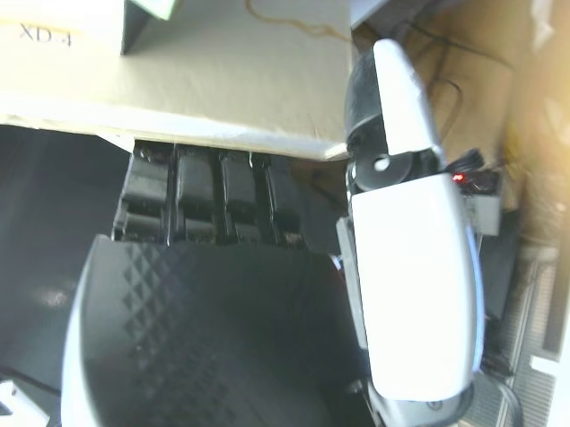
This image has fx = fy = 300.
Prompt: Estimate how far from the lens the spot at pixel (508, 41) is. No need to be exact. Don't use digits.
Response: Five hundred sixty-five millimetres.

Prompt: When you look at this photo, can you tell me which of the two, the spot at pixel (444, 84) or the spot at pixel (48, 209), is positioned farther away from the camera that took it?
Response: The spot at pixel (444, 84).

Prompt: If you stretched a string from the spot at pixel (444, 84) straight to the spot at pixel (493, 87), how long would it be? No need to be exact. Don't use digits.
Response: Ninety-seven millimetres.

Prompt: The spot at pixel (480, 18) and the spot at pixel (48, 209): distance? No need to be exact. Don't use digits.
Response: Nine hundred fifteen millimetres.

Prompt: Is the spot at pixel (493, 87) less than 300 millimetres out from the lens?
Response: No.

